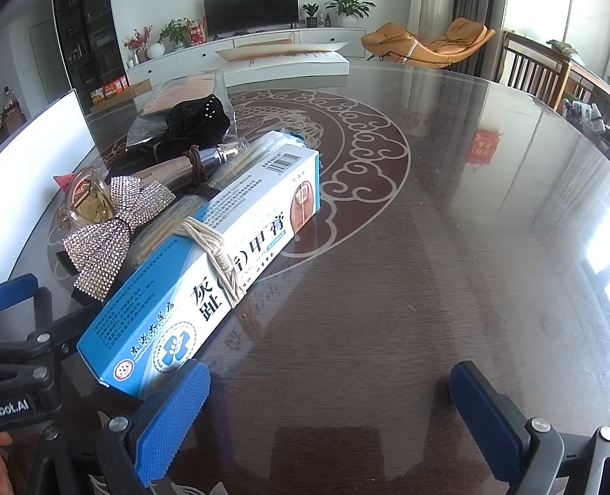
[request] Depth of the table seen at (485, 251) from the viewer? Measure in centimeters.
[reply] About 15.0cm from the camera.
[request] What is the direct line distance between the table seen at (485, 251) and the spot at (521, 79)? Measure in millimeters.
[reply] Just about 2399mm.
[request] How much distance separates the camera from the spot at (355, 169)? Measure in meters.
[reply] It's roughly 0.207m from the lens.
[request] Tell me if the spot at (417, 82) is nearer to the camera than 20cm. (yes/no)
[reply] no
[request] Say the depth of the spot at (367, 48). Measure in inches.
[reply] Roughly 66.2in.
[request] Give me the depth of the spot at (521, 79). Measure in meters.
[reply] About 1.423m.
